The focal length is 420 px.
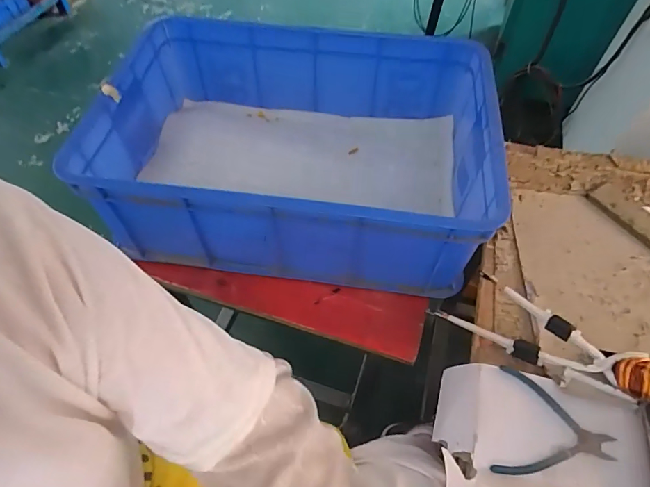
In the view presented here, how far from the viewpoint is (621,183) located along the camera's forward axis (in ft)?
2.47

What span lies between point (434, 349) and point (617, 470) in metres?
0.80

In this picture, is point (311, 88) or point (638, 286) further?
point (311, 88)

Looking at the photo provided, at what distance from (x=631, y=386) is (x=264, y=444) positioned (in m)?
0.45

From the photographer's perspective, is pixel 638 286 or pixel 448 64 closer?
pixel 638 286

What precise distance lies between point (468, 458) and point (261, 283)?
15.08 inches

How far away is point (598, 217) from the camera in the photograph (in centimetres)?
72.2

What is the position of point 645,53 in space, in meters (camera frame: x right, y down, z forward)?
(0.937, -0.554, 1.245)

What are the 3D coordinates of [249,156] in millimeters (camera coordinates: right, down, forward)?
(-146, -166, 807)

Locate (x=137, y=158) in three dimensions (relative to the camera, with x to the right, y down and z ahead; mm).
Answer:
(-337, -153, 752)

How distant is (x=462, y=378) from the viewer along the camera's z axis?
547mm

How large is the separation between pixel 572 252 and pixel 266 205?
0.50m

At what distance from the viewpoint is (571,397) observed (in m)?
0.51

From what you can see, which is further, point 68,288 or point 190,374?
point 190,374

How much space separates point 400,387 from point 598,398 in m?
0.82

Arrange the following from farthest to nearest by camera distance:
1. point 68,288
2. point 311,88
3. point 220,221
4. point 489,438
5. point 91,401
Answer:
point 311,88
point 220,221
point 489,438
point 91,401
point 68,288

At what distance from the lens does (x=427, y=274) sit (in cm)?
63.4

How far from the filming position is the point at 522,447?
0.48m

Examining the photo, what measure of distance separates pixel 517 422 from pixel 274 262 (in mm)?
405

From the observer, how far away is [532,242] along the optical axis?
27.10 inches

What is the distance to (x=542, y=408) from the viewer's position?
0.51m

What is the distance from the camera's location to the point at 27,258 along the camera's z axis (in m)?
0.18

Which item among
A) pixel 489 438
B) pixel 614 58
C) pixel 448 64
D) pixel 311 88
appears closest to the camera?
pixel 489 438
